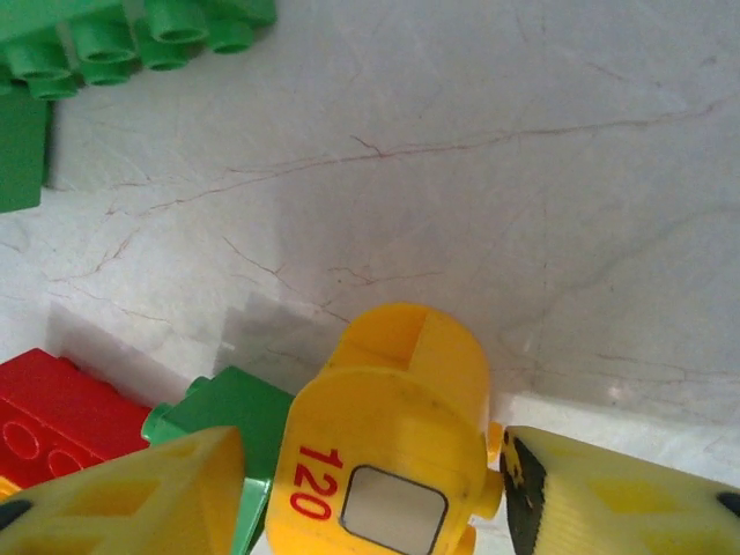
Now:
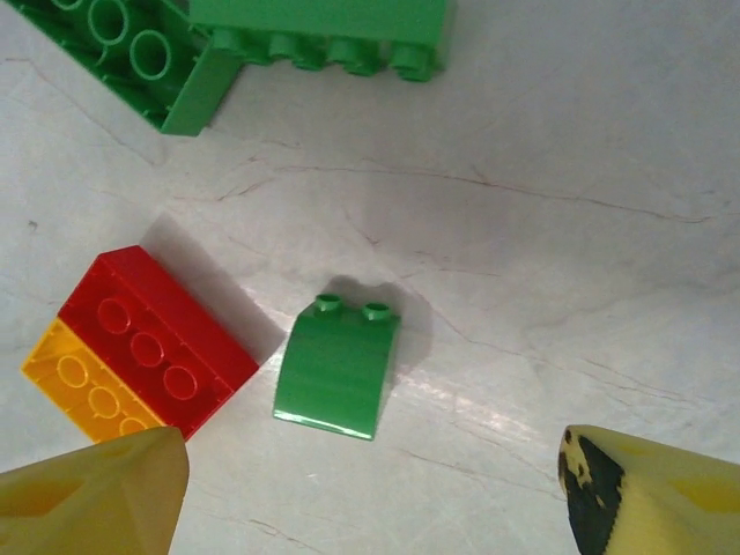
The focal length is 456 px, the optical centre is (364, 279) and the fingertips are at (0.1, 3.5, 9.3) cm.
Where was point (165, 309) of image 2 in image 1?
[65, 418]
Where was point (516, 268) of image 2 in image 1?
[460, 256]
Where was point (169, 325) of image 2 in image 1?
[70, 437]
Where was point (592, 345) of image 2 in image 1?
[599, 332]
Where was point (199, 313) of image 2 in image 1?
[117, 408]
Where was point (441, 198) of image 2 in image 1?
[332, 191]
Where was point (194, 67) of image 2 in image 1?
out of view
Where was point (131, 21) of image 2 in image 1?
out of view
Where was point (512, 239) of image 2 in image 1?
[442, 218]
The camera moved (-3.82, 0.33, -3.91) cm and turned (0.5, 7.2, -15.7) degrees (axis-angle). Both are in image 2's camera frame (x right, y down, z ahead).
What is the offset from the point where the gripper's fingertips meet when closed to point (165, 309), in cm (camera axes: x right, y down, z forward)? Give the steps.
In image 1: (65, 418)
Lens distortion: small
With the camera's turn undone = (65, 418) rotated by (-0.5, -7.2, 15.7) degrees = (-56, 333)
Parallax in x = -56 − 165 = -221 px
Pixels from centre = -56 − 364 = -420 px
Depth = (focal length × move right − pixels from centre × move ahead) / parallax = (456 × (-3.82) − (-420) × (-3.91)) / (-221) = (-1741.92 − 1642.2) / (-221) = -3384.12 / (-221) = 15.3 cm
Right of the camera = (x − centre x) × depth / focal length = (165 − 364) × 15.3 / 456 = -6.7 cm
Down from the camera = (y − centre y) × depth / focal length = (309 − 279) × 15.3 / 456 = 1.0 cm
From the fingertips = (right, down, depth) − fingertips = (-6.7, 1.0, 15.3) − (0.1, 3.5, 9.3) = (-6.8, -2.5, 6.0) cm
Would closing now pinch that exact spot? no
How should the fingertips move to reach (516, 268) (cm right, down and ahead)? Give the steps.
In image 1: (460, 256)
Lens distortion: small
With the camera's turn undone = (460, 256) rotated by (-0.5, -7.2, 15.7) degrees = (404, 279)
Parallax in x = 404 − 516 = -112 px
Pixels from centre = 404 − 364 = 40 px
Depth = (focal length × move right − pixels from centre × move ahead) / parallax = (456 × (-3.82) − 40 × (-3.91)) / (-112) = (-1741.92 − (-156.4)) / (-112) = -1585.52 / (-112) = 14.2 cm
Right of the camera = (x − centre x) × depth / focal length = (516 − 364) × 14.2 / 456 = 4.7 cm
Down from the camera = (y − centre y) × depth / focal length = (268 − 279) × 14.2 / 456 = -0.3 cm
From the fingertips = (right, down, depth) − fingertips = (4.7, -0.3, 14.2) − (0.1, 3.5, 9.3) = (4.6, -3.8, 4.9) cm
Would closing now pinch that exact spot? no
